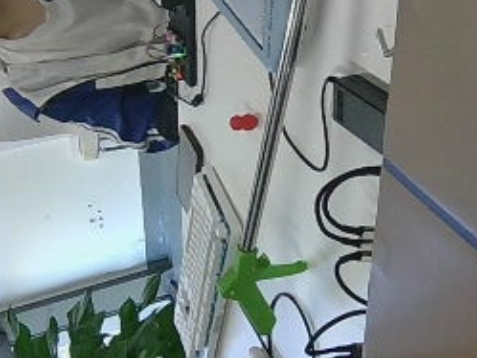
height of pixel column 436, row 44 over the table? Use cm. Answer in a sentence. Its height is 0.0 cm.
